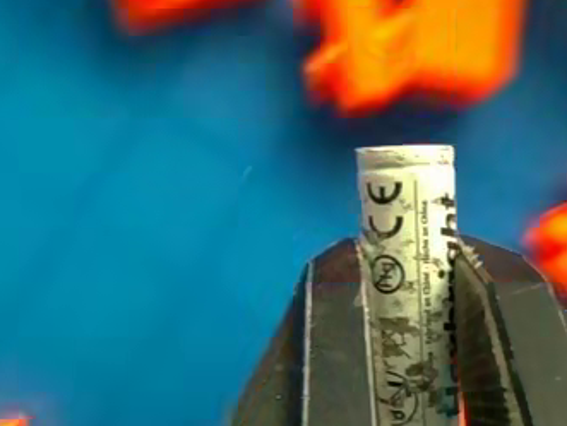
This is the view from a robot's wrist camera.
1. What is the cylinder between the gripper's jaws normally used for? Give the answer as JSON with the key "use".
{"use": "powering small electronic devices"}
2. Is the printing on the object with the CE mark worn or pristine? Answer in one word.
Worn
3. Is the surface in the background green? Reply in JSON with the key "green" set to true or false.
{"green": false}
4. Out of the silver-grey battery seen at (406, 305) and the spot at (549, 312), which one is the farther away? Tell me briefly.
I'd go with the silver-grey battery seen at (406, 305).
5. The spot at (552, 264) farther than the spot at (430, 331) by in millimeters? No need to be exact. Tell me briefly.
Roughly 45 millimetres farther from the camera.
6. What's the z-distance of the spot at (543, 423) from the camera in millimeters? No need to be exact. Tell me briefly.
Its depth is about 59 millimetres.
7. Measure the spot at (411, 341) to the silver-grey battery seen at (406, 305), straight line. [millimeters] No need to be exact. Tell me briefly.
Roughly 5 millimetres.
